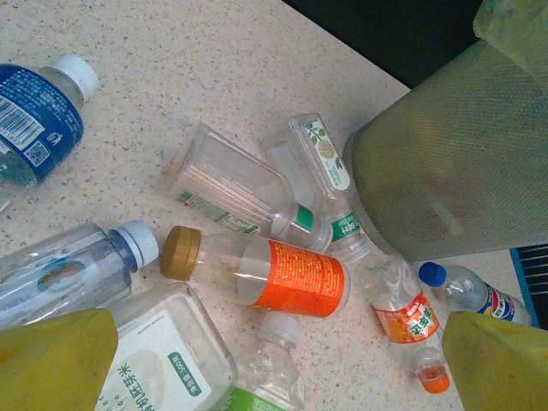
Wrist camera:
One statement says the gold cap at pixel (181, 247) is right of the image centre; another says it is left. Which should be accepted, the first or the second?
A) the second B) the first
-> A
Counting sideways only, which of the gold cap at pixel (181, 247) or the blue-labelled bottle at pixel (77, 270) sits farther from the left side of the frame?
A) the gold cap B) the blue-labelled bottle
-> A
